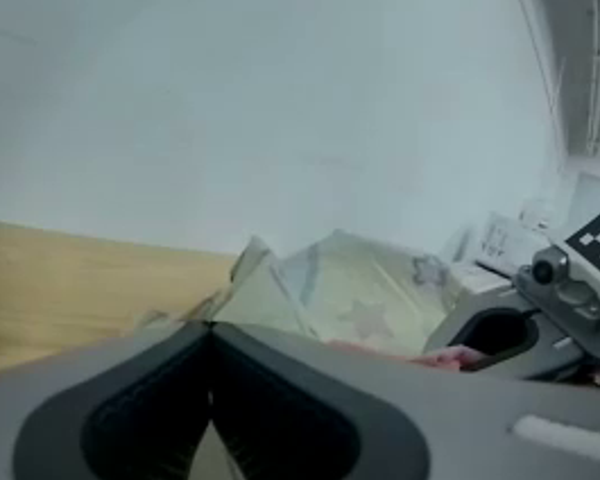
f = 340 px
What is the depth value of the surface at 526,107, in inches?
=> 78.3
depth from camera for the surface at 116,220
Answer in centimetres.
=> 47.8
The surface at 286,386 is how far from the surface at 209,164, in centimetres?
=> 51.6
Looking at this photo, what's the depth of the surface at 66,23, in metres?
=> 0.303
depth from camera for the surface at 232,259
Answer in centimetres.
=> 65.8
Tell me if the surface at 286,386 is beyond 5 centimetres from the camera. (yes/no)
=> yes
